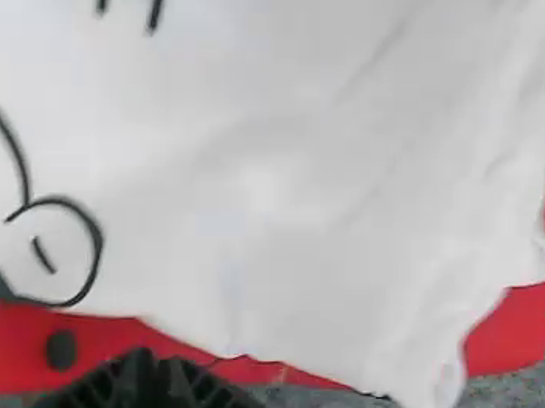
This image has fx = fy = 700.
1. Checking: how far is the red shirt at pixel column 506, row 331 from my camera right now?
20.1 cm.
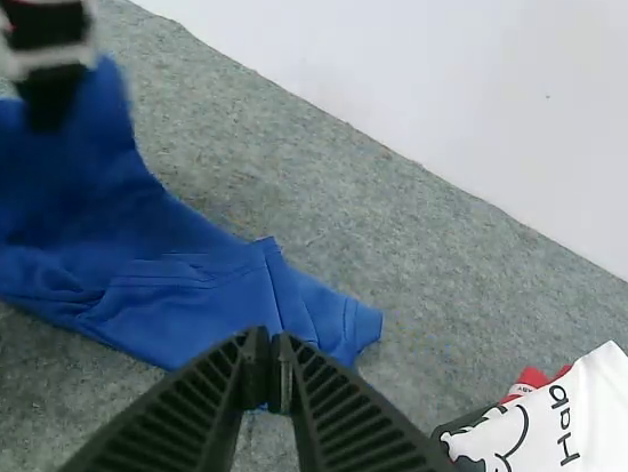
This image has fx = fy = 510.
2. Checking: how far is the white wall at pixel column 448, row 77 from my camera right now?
52.9 cm.
